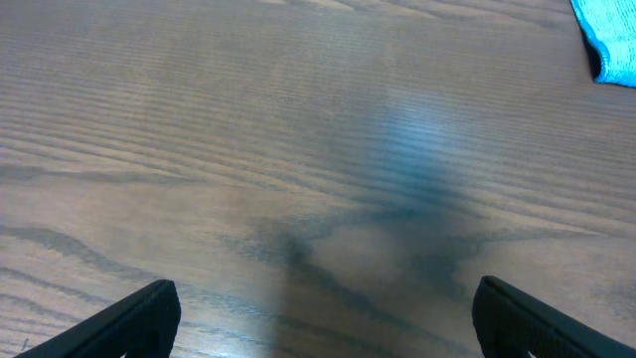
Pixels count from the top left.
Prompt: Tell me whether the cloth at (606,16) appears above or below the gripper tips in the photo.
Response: above

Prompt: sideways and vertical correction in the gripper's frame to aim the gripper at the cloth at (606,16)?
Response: 23.8 centimeters to the right, 7.7 centimeters up

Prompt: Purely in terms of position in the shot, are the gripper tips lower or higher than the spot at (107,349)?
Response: higher

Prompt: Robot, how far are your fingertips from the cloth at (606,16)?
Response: 33.9 centimeters

